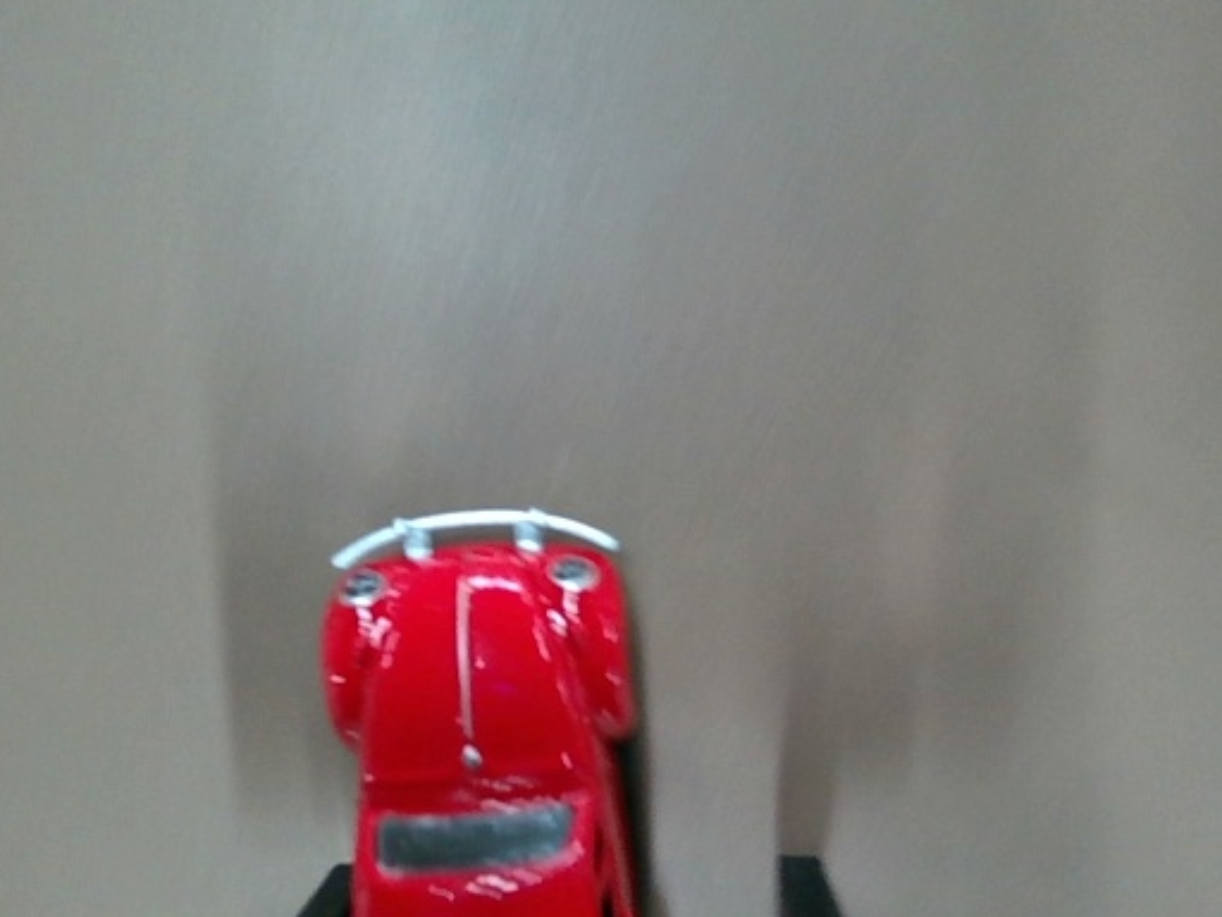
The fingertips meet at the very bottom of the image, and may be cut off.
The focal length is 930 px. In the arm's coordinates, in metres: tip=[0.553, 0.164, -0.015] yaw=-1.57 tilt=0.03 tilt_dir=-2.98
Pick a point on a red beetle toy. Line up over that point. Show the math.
Red beetle toy: pixel (476, 645)
Spot straight below the gripper: (581, 897)
Error right in the image: about -0.011 m
Error up in the image: about 0.053 m
Image right, in the arm's axes = (cos(yaw), sin(yaw)) = (cos(-1.57), sin(-1.57)) = (0.001, -1.000)
Image up, in the arm's axes = (-sin(yaw), cos(yaw)) = (1.000, 0.001)
Move = error right * image right + error up * image up = -0.011 * (0.001, -1.000) + 0.053 * (1.000, 0.001) = (0.053, 0.011) m
New position = tip + move = (0.553, 0.164) + (0.053, 0.011) = (0.606, 0.175) m
Length of the move = sqrt(0.053^2 + 0.011^2) = 0.054 m
Already lined up (within 0.02 m)? 0.054 >= 0.02, so no
